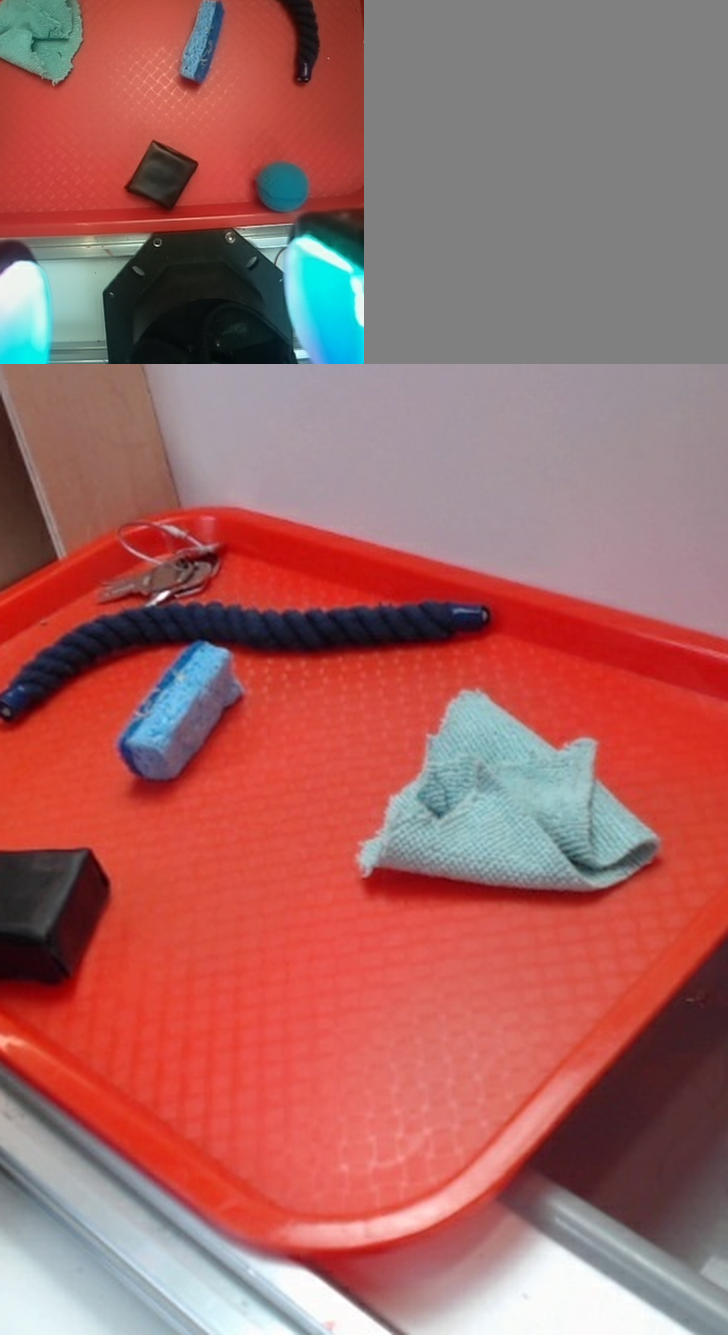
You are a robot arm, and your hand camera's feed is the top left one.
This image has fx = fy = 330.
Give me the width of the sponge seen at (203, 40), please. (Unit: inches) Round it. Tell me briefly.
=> The sponge seen at (203, 40) has a width of 1 inch.
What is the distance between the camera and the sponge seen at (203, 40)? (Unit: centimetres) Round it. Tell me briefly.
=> The sponge seen at (203, 40) is at a depth of 26 centimetres.
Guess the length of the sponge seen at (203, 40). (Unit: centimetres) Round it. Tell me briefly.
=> The overall length of the sponge seen at (203, 40) works out to 7 centimetres.
